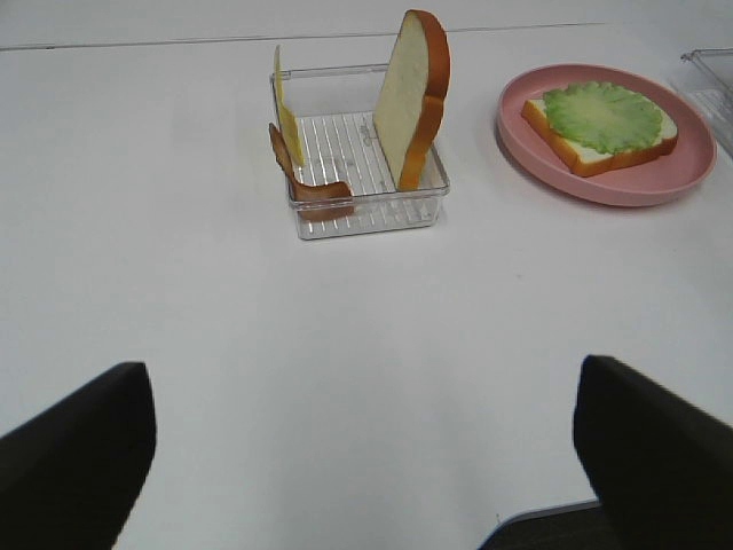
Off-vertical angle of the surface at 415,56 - 9°
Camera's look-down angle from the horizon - 52°
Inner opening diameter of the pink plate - 19 centimetres
